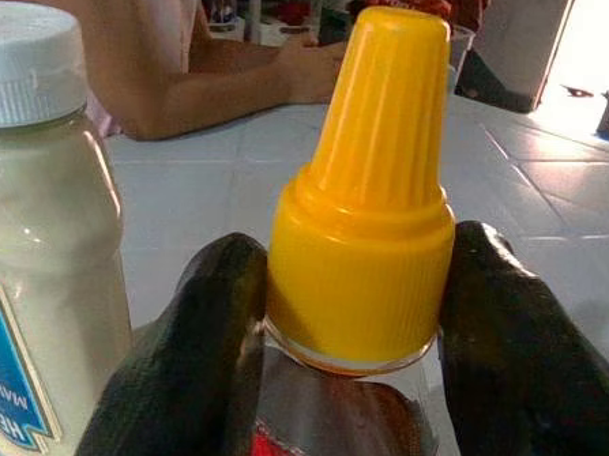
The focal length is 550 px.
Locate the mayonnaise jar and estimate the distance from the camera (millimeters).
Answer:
(4,228), 133 millimeters

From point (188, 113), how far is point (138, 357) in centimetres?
38.4

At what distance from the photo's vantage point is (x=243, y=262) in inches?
3.25

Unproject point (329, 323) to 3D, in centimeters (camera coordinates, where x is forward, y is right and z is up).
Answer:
(8.2, 0.4, -1.4)

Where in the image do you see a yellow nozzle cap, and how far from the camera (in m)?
(361, 241), 0.073 m

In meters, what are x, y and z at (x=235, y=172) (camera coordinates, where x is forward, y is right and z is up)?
(0.391, -0.049, 0.040)

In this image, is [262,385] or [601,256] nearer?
[262,385]

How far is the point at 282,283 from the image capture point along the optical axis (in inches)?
3.31

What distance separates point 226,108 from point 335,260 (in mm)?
405

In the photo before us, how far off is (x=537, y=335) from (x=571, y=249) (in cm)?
32.8

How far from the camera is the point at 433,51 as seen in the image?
0.224ft

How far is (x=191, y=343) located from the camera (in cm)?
6.7

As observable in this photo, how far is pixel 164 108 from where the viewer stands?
1.353 feet

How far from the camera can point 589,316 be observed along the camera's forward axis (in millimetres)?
298

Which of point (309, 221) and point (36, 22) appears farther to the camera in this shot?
point (36, 22)

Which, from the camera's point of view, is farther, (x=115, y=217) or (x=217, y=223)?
(x=217, y=223)

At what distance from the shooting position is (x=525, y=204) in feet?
1.347

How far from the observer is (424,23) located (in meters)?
0.068

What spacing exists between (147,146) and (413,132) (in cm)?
37.1
